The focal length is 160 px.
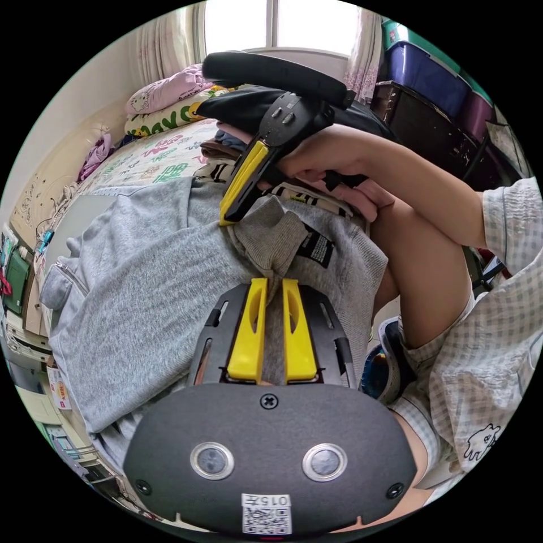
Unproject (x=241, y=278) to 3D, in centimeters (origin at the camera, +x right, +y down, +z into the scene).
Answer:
(-4.2, 0.2, 20.0)

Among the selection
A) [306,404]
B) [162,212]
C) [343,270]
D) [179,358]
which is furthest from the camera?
[162,212]

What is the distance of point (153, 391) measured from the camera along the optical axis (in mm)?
124

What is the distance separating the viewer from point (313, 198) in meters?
0.290

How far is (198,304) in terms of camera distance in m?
0.187

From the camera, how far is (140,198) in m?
0.284

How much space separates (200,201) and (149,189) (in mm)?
177

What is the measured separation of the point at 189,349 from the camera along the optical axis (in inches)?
6.13

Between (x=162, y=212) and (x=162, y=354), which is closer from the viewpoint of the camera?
(x=162, y=354)

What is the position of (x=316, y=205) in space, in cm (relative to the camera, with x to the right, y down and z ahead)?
(8.2, -13.5, 28.0)

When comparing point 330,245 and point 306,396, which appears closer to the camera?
point 306,396

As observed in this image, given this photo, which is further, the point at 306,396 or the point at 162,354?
the point at 162,354

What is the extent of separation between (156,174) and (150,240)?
0.355m

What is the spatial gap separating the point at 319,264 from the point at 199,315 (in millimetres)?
163

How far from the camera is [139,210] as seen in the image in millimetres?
273

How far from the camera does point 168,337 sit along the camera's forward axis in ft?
0.536

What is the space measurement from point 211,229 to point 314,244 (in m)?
0.155

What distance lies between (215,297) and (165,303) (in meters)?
0.073

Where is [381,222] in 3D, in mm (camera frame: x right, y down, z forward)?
(210, -106, 257)

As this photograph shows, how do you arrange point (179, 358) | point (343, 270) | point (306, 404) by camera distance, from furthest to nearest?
point (343, 270), point (179, 358), point (306, 404)

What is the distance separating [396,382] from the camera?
318 millimetres

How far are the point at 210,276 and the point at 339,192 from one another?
0.264m

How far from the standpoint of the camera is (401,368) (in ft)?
1.135
